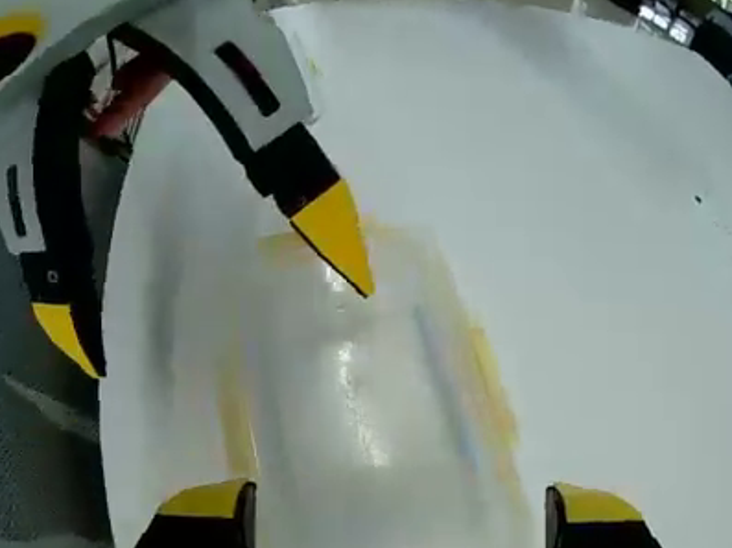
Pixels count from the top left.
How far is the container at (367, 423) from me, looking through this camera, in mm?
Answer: 215
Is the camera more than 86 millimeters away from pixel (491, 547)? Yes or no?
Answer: yes
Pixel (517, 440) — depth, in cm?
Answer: 20.7
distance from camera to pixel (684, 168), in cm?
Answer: 34.8
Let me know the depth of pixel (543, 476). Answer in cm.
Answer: 19.4
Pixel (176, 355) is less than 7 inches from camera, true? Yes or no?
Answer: no
